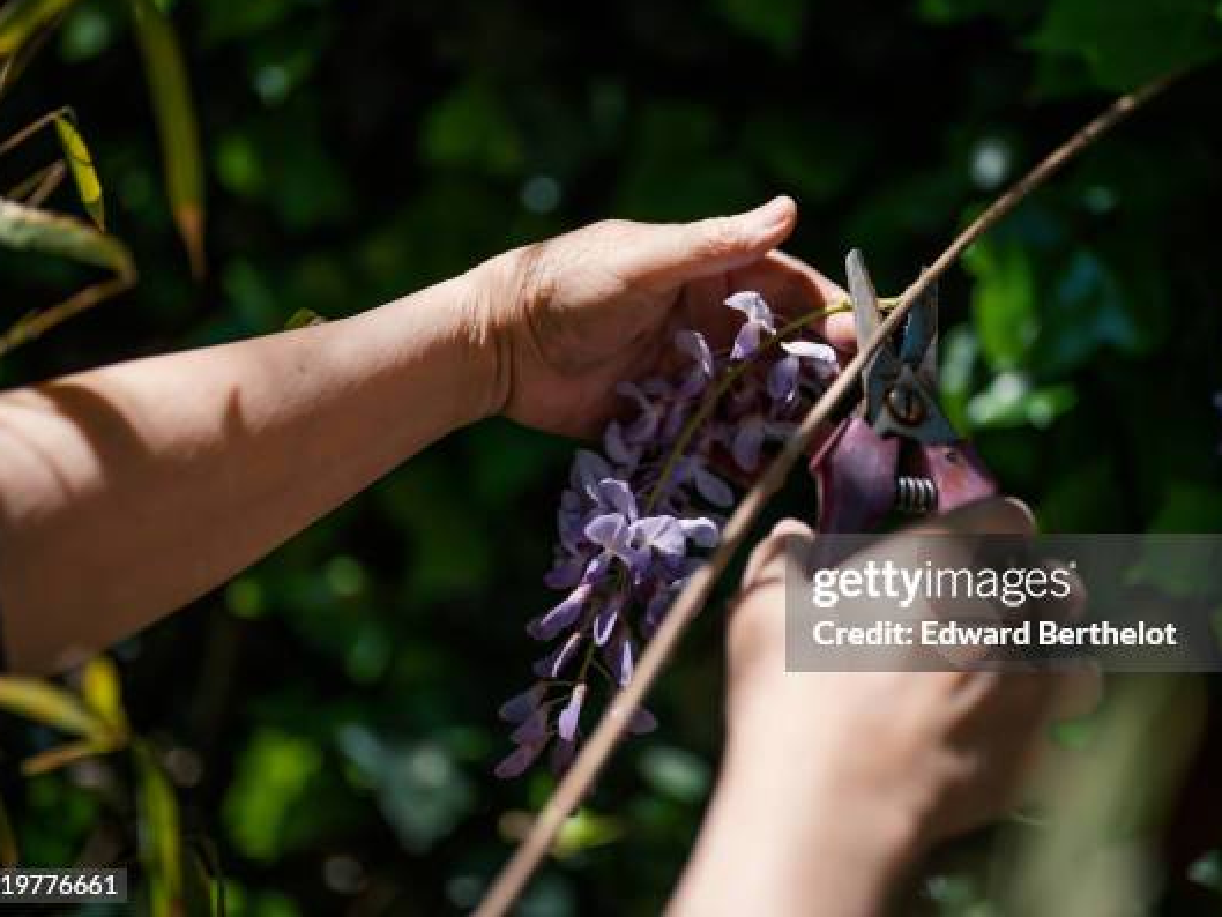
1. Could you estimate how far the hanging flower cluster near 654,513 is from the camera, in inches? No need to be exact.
39 inches.
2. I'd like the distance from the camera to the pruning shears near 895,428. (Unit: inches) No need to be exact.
38 inches.
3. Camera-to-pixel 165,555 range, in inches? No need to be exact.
37 inches.
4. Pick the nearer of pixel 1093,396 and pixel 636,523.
Pixel 636,523.
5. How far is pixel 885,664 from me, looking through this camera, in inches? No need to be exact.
35 inches.
